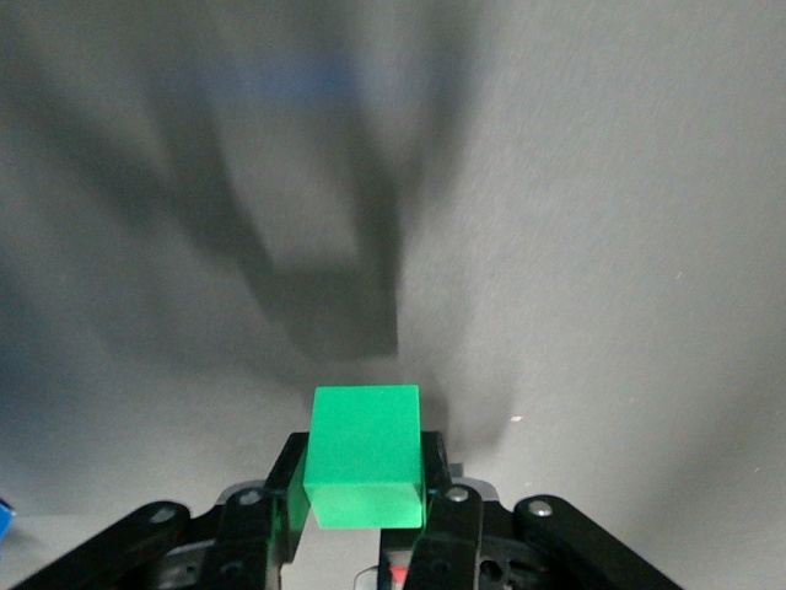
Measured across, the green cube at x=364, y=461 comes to 1.3in.
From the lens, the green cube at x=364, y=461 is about 5.5in away.
